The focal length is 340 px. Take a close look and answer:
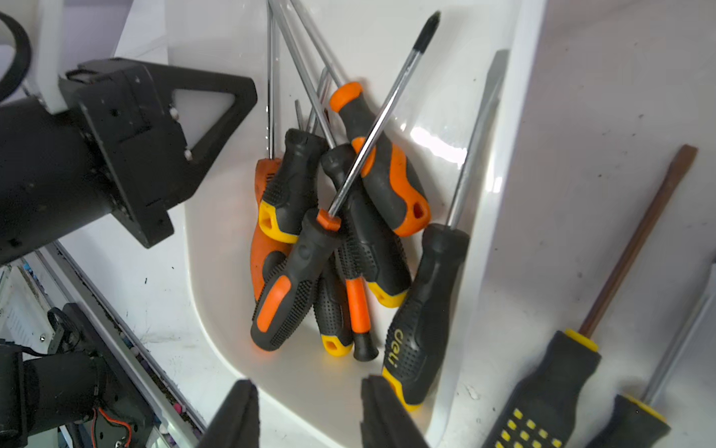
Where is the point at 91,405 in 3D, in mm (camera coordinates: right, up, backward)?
(-271, -172, -314)

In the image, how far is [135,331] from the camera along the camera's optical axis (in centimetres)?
32.7

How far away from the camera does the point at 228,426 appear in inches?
2.89

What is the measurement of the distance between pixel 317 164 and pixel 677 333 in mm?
183

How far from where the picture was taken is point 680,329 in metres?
0.176

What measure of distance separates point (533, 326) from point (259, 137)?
0.192 meters

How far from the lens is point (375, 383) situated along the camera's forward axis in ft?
0.293

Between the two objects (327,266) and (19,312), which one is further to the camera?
(19,312)

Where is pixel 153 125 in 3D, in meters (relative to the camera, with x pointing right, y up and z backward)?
(-0.093, 0.041, -0.138)

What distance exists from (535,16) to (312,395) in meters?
0.186

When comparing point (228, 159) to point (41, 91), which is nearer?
point (41, 91)

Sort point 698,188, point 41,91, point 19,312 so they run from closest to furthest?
point 41,91 → point 698,188 → point 19,312

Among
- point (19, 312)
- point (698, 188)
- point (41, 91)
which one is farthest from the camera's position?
point (19, 312)

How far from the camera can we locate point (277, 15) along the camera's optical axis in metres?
0.199

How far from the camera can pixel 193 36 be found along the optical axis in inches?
6.78

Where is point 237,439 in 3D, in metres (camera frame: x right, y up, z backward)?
(-0.027, -0.045, -0.075)

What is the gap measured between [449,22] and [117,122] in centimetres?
15.8

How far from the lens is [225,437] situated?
0.071m

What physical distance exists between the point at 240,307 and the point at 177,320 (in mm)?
130

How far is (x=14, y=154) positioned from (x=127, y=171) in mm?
41

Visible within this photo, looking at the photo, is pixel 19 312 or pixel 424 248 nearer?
pixel 424 248

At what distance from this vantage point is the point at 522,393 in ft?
0.586

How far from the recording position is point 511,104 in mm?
103
